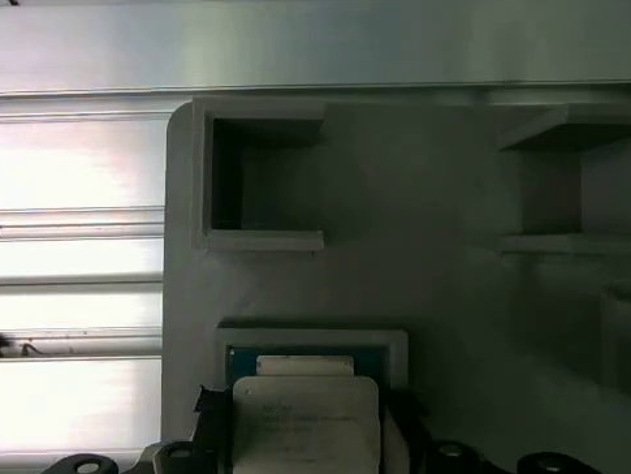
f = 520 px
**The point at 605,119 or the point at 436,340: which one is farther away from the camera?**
the point at 436,340

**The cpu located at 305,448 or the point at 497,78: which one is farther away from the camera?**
the point at 497,78

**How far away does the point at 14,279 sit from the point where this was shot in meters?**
0.165 m

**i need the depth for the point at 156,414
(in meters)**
0.167 m

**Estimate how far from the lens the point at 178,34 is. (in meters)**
0.167 m

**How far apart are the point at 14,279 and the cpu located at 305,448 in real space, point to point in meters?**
0.109 m

